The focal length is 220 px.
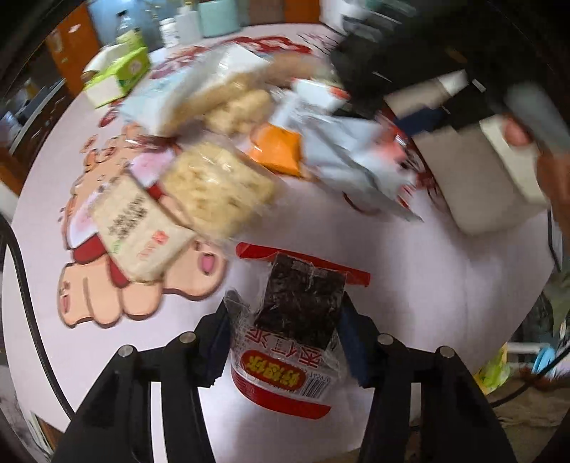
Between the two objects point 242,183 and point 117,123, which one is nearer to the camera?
point 242,183

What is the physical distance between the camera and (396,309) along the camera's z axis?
141mm

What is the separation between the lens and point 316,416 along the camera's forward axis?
0.09 metres

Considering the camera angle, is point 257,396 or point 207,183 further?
point 207,183

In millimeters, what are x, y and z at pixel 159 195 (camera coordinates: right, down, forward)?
(-112, -42, 174)

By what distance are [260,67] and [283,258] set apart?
175 mm

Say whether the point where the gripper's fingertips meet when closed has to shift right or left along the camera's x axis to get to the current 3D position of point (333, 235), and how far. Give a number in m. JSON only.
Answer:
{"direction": "right", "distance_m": 0.038}

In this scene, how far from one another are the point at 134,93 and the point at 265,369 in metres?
0.46

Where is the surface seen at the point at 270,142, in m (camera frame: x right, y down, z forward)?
(-0.011, -0.085, 0.175)

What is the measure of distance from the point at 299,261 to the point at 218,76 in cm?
18.5

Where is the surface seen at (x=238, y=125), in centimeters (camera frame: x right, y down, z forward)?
(-4.4, -11.3, 18.9)

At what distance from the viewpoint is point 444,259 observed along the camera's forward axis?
156mm

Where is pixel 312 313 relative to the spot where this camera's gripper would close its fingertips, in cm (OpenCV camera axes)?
(1.4, 0.0, -3.1)

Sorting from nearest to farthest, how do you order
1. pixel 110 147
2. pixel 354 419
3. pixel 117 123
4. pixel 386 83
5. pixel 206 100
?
1. pixel 386 83
2. pixel 354 419
3. pixel 206 100
4. pixel 110 147
5. pixel 117 123

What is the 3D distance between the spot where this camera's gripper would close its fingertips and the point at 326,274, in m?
0.04

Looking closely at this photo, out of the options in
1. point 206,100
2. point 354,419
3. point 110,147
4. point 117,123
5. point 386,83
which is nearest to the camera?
point 386,83

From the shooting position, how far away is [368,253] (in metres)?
0.16

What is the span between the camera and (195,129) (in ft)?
0.67

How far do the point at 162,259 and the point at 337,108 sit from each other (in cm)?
14.9

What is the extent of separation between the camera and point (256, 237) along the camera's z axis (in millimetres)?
160

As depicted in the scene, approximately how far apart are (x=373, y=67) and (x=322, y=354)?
12.9 cm

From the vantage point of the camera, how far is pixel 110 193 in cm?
16.0

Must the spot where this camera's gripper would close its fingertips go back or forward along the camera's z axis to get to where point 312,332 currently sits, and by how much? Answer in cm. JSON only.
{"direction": "back", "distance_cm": 3.4}

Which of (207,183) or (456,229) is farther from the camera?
(456,229)

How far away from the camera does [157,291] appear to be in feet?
0.47

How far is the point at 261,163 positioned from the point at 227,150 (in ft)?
0.10

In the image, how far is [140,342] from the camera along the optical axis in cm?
12.7
